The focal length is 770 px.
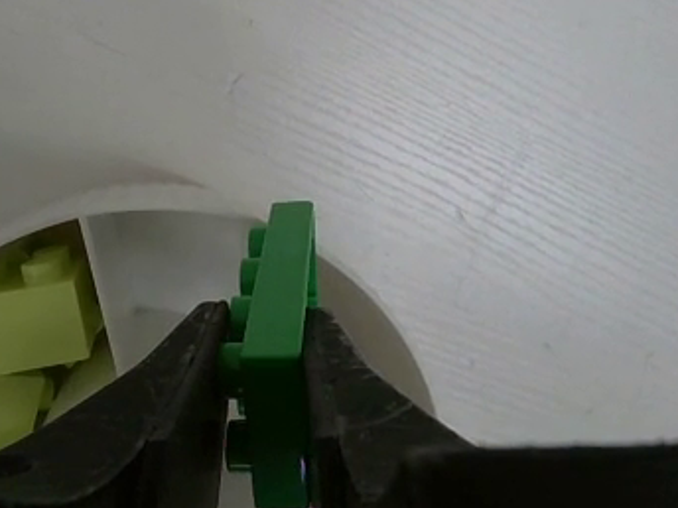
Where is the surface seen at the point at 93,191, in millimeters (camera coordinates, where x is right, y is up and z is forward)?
(-83, 21, 256)

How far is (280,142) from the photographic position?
269 millimetres

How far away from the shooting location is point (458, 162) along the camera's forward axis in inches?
11.22

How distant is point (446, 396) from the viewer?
0.301 m

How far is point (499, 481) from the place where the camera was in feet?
0.111

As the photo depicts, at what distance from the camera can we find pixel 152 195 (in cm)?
25.6

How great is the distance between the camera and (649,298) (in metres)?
0.313

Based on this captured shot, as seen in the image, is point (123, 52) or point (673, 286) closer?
point (123, 52)

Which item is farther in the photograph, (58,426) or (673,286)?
(673,286)

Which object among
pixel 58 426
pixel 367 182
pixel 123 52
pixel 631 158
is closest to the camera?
pixel 58 426

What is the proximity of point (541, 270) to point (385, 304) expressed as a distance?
63 mm

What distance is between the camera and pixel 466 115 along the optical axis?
282mm

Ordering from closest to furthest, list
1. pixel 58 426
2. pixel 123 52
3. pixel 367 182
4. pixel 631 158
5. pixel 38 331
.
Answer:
pixel 58 426 < pixel 38 331 < pixel 123 52 < pixel 367 182 < pixel 631 158

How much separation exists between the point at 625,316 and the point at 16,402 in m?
0.229

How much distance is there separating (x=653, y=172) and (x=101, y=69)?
20.9 centimetres

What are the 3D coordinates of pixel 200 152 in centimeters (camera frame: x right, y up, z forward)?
(-4.8, 3.5, 26.3)

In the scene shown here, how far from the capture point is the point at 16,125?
0.247 metres

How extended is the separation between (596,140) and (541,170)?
2.5 centimetres

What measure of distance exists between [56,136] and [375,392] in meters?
0.191

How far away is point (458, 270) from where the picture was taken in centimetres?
29.3

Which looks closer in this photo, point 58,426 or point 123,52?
point 58,426

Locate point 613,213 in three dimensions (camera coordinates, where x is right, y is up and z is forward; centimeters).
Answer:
(10.6, 1.6, 30.3)

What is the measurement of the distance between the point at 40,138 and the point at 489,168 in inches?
6.28
